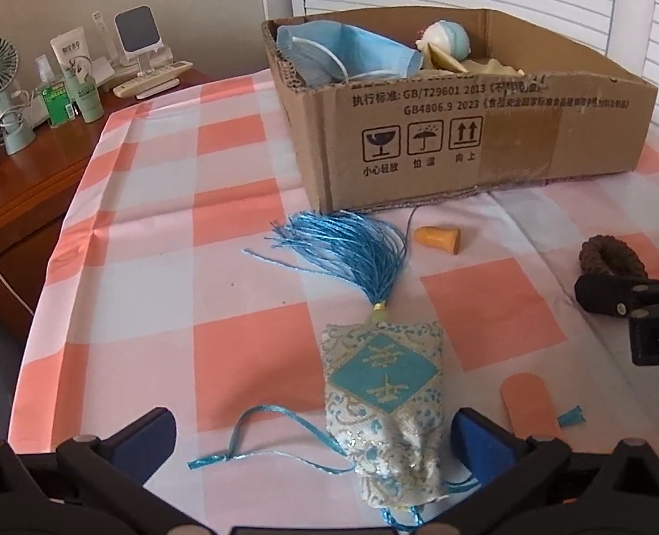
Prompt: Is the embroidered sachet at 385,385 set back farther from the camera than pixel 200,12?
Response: No.

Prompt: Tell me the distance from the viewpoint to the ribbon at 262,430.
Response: Approximately 15.2 cm.

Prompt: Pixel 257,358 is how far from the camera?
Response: Approximately 17.6 cm.

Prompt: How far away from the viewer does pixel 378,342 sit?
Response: Approximately 15.6 cm.

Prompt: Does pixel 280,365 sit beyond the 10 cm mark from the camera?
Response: Yes.

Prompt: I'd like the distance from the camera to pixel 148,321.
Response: Approximately 19.4 cm.

